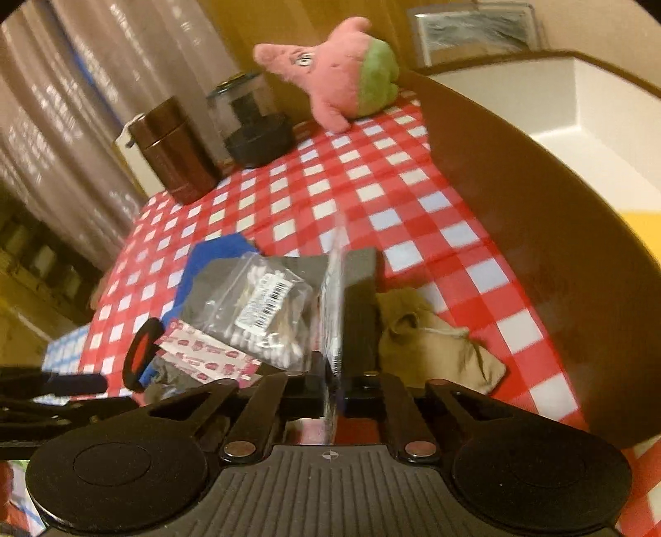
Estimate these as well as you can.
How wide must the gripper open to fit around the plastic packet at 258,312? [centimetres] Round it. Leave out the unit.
7
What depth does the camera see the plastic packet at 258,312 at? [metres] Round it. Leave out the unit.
0.23
